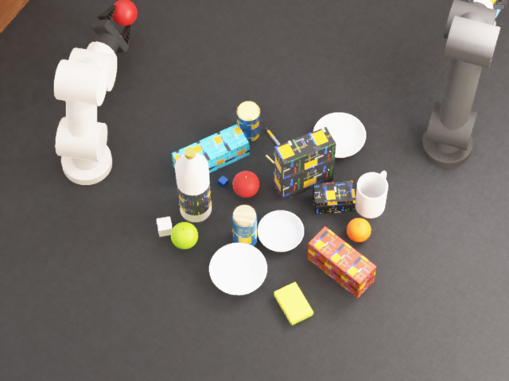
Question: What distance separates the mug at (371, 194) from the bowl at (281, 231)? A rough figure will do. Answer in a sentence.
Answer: From the mug at (371, 194) to the bowl at (281, 231) it is 0.3 m.

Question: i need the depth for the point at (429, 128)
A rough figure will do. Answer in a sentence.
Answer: The point at (429, 128) lies at roughly 3.5 m from the camera.

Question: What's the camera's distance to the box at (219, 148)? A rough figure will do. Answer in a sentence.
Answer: From the lens, the box at (219, 148) is about 3.6 m away.

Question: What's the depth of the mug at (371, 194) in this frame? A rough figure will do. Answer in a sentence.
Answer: The picture puts the mug at (371, 194) at a depth of 3.6 m.

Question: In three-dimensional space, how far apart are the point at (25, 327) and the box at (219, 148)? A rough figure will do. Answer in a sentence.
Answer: The distance from the point at (25, 327) to the box at (219, 148) is 0.7 m.

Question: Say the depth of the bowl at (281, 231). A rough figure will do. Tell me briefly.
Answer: The bowl at (281, 231) sits 3.5 m from the camera.

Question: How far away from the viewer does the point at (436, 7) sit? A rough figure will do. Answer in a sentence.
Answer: The picture puts the point at (436, 7) at a depth of 3.9 m.

